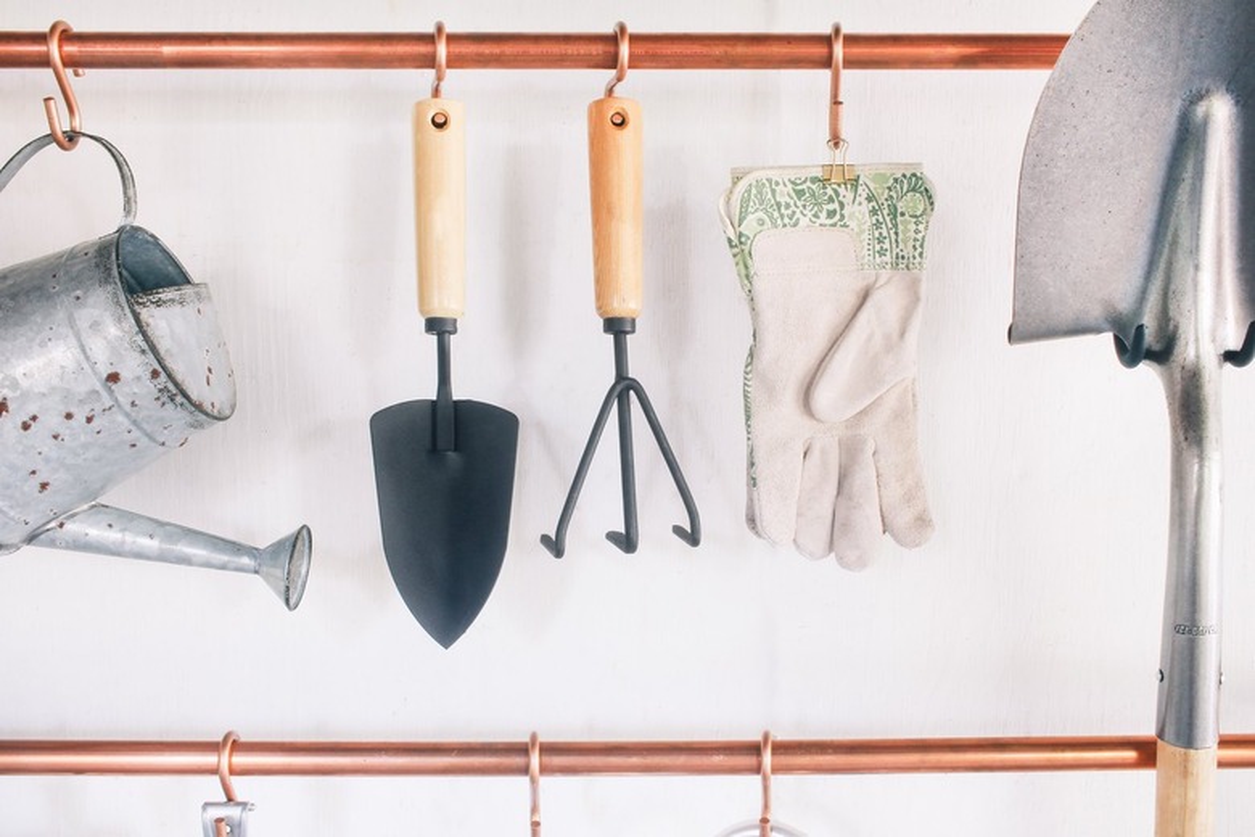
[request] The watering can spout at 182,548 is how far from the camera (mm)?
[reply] Estimated at 655 millimetres.
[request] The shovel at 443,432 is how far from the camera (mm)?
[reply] Estimated at 685 millimetres.
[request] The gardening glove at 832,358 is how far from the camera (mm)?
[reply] Estimated at 677 millimetres.
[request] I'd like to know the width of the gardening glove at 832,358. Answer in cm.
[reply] Just about 9.5 centimetres.
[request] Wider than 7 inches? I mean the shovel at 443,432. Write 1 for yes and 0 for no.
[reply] 0
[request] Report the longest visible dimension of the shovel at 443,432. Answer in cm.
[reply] 31.4 centimetres end to end.
